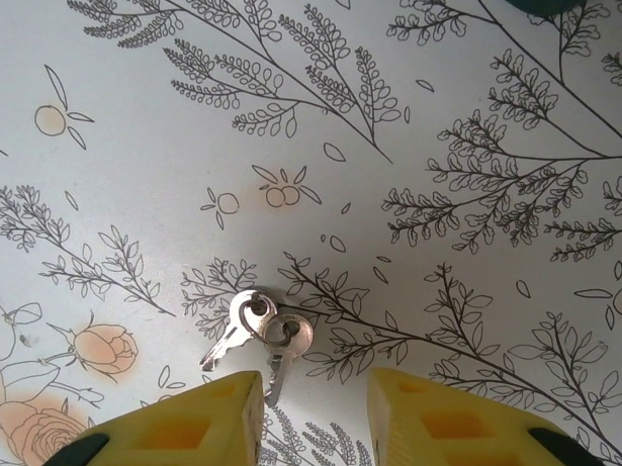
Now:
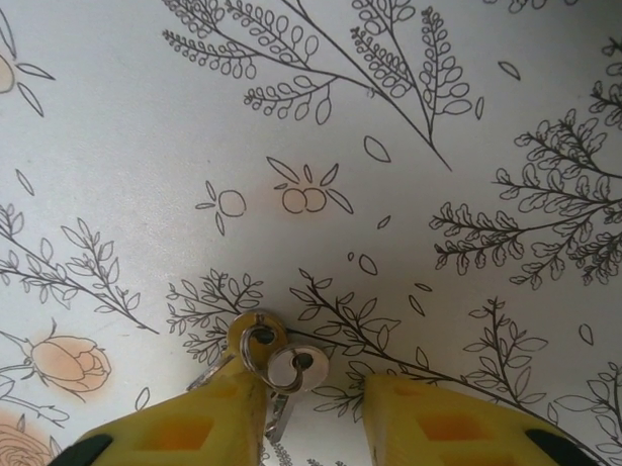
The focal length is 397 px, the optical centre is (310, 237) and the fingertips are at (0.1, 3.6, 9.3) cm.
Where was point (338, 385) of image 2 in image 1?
[324, 351]
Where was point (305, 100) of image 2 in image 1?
[277, 120]
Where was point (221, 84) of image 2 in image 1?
[215, 114]
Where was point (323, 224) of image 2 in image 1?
[298, 214]
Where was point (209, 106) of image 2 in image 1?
[207, 131]
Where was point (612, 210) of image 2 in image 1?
[523, 184]
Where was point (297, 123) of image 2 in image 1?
[273, 138]
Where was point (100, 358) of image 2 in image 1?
[129, 341]
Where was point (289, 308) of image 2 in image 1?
[279, 285]
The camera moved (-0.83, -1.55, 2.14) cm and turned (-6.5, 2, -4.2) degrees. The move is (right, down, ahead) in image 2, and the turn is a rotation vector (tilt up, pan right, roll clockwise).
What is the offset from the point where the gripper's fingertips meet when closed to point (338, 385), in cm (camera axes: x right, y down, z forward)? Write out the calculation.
Match in image 1: (324, 351)
Lens distortion: small
Without the rotation = (324, 351) rotated by (6.5, -2, 4.2) degrees = (303, 304)
Shift in y = 304 - 385 = -81 px
Pixels from centre = 304 - 237 = 67 px
Depth = (focal length × move down - pixels from centre × move ahead) / shift = (397 × (-1.55) - 67 × 2.14) / (-81) = (-615.35 - 143.38) / (-81) = -758.73 / (-81) = 9.4 cm
Right of the camera = (x - centre x) × depth / focal length = (338 - 310) × 9.4 / 397 = 0.7 cm
Down from the camera = (y - centre y) × depth / focal length = (385 - 237) × 9.4 / 397 = 3.5 cm
From the fingertips = (right, down, depth) - fingertips = (0.7, 3.5, 9.4) - (0.1, 3.6, 9.3) = (0.6, -0.1, 0.1) cm
Would the fingertips close on that exact spot? yes
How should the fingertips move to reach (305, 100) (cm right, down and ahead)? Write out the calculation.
Match in image 1: (277, 120)
Lens distortion: small
Without the rotation = (277, 120) rotated by (6.5, -2, 4.2) degrees = (272, 66)
Shift in y = 66 - 100 = -34 px
Pixels from centre = 66 - 237 = -171 px
Depth = (focal length × move down - pixels from centre × move ahead) / shift = (397 × (-1.55) - (-171) × 2.14) / (-34) = (-615.35 - (-365.94)) / (-34) = -249.41 / (-34) = 7.3 cm
Right of the camera = (x - centre x) × depth / focal length = (305 - 310) × 7.3 / 397 = -0.1 cm
Down from the camera = (y - centre y) × depth / focal length = (100 - 237) × 7.3 / 397 = -2.5 cm
From the fingertips = (right, down, depth) - fingertips = (-0.1, -2.5, 7.3) - (0.1, 3.6, 9.3) = (-0.2, -6.1, -2.0) cm
Would the fingertips close on that exact spot? no
